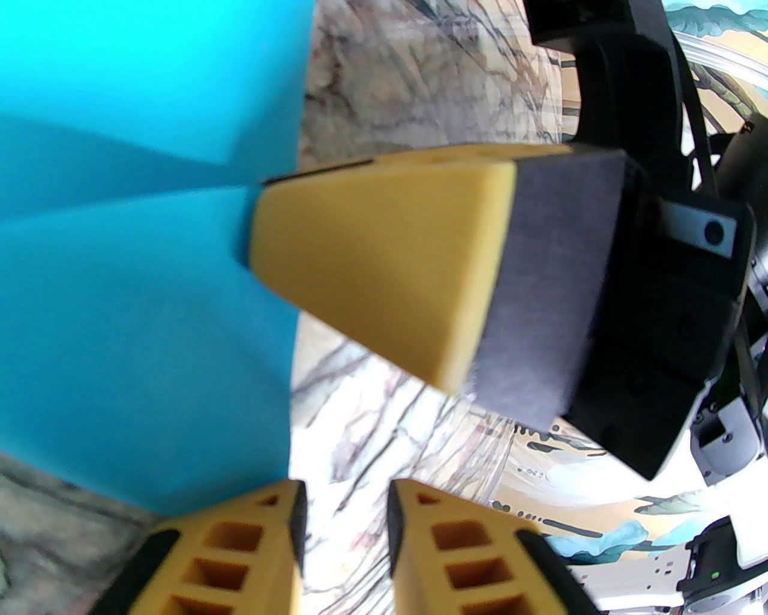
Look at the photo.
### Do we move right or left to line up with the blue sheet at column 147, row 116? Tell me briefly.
That's left.

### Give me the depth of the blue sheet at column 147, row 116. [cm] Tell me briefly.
Around 5.1 cm.

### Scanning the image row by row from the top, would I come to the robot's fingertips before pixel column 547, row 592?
Yes.

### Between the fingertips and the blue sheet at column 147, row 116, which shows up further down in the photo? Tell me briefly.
The fingertips are further down in the photo.

